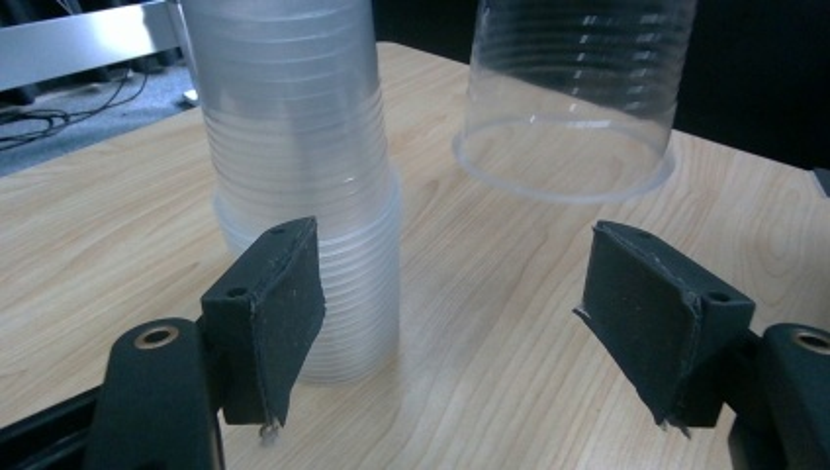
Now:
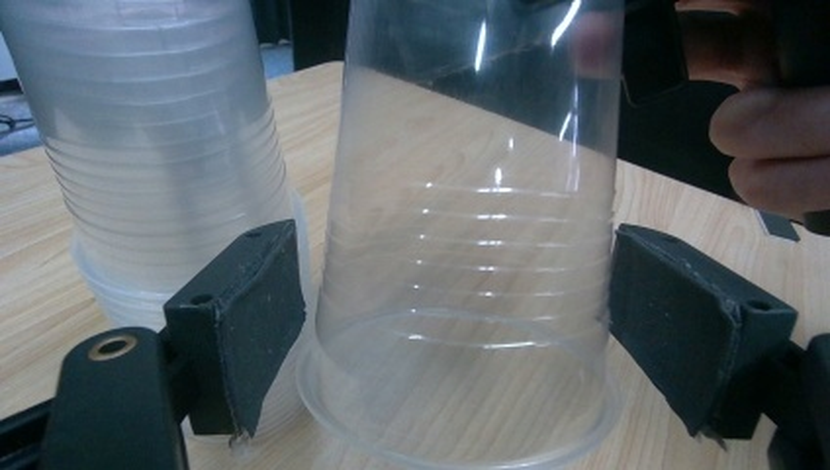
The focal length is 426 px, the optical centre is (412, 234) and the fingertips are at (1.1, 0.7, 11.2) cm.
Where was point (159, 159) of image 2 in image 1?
[290, 128]
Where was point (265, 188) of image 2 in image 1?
[371, 157]
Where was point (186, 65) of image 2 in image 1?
[321, 49]
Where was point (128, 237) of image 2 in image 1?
[259, 193]
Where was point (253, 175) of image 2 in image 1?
[363, 145]
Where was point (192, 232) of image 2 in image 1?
[310, 191]
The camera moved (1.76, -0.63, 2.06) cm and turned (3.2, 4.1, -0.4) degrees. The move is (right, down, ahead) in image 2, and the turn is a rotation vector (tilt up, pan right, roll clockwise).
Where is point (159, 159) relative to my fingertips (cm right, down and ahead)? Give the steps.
Same point in image 1: (290, 128)
Lens distortion: small
With the camera's turn undone = (290, 128) rotated by (-3.2, -4.1, 0.4) degrees = (259, 150)
Disparity in x = 259 − 159 = 100 px
Pixels from centre = 259 − 412 = -153 px
Depth = (focal length × move right − pixels from centre × move ahead) / disparity = (426 × 1.76 − (-153) × 2.06) / 100 = (749.76 − (-315.18)) / 100 = 1064.94 / 100 = 10.6 cm
Right of the camera = (x − centre x) × depth / focal length = (159 − 412) × 10.6 / 426 = -6.3 cm
Down from the camera = (y − centre y) × depth / focal length = (159 − 234) × 10.6 / 426 = -1.9 cm
Offset = (right, down, depth) − fingertips = (-6.3, -1.9, 10.6) − (1.1, 0.7, 11.2) = (-7.4, -2.6, -0.6) cm
If I closed now, would that point be between the fingertips? no
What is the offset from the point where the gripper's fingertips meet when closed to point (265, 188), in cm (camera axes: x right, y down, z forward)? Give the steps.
Same point in image 1: (371, 157)
Lens distortion: small
With the camera's turn undone = (371, 157) rotated by (-3.2, -4.1, 0.4) degrees = (341, 180)
Disparity in x = 341 − 265 = 76 px
Pixels from centre = 341 − 412 = -71 px
Depth = (focal length × move right − pixels from centre × move ahead) / disparity = (426 × 1.76 − (-71) × 2.06) / 76 = (749.76 − (-146.26)) / 76 = 896.02 / 76 = 11.8 cm
Right of the camera = (x − centre x) × depth / focal length = (265 − 412) × 11.8 / 426 = -4.1 cm
Down from the camera = (y − centre y) × depth / focal length = (188 − 234) × 11.8 / 426 = -1.3 cm
Offset = (right, down, depth) − fingertips = (-4.1, -1.3, 11.8) − (1.1, 0.7, 11.2) = (-5.2, -2.0, 0.6) cm
If I closed now, would that point be between the fingertips? no
